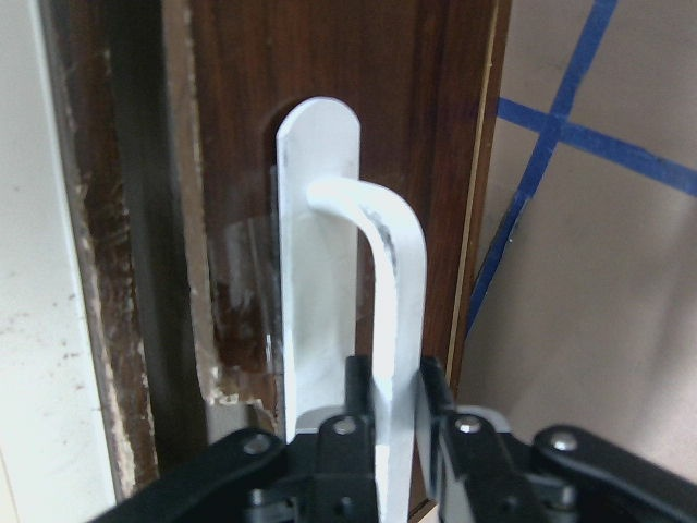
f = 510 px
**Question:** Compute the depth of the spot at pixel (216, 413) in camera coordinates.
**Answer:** 0.178 m.

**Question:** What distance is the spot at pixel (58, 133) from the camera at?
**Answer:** 0.127 m.

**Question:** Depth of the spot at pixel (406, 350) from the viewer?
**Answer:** 0.132 m.

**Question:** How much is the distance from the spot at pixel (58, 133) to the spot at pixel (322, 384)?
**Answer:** 0.101 m.

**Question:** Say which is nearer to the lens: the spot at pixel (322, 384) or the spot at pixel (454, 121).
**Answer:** The spot at pixel (322, 384).

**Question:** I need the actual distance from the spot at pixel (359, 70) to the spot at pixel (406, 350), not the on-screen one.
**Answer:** 0.088 m.

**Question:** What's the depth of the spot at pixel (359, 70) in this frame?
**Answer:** 0.159 m.

